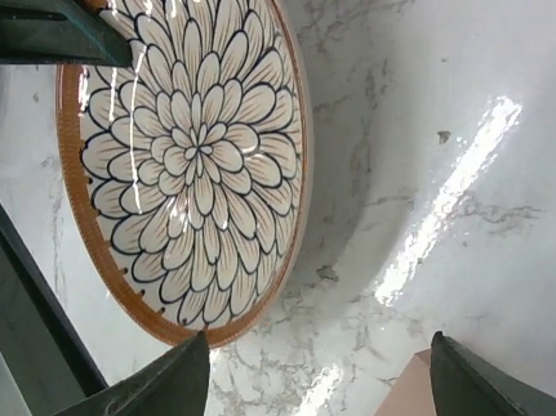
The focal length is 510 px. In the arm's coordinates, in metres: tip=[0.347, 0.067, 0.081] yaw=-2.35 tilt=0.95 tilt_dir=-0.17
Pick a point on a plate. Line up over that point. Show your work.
Plate: at (186, 144)
Where the gripper would land: (431, 314)
Gap right in the image ≈ -0.142 m
Gap up in the image ≈ 0.078 m
Image right, in the arm's axes = (cos(yaw), sin(yaw)) = (cos(-2.35), sin(-2.35)) = (-0.703, -0.711)
Image up, in the arm's axes = (-sin(yaw), cos(yaw)) = (0.711, -0.703)
Move = gap right × image right + gap up × image up = -0.142 × (-0.703, -0.711) + 0.078 × (0.711, -0.703) = (0.155, 0.046) m
New position = tip + move = (0.347, 0.067) + (0.155, 0.046) = (0.502, 0.113) m
Length of the move = √(0.155² + 0.046²) = 0.162 m
Lined up before the move (within 0.02 m)? 0.162 ≥ 0.02, so no
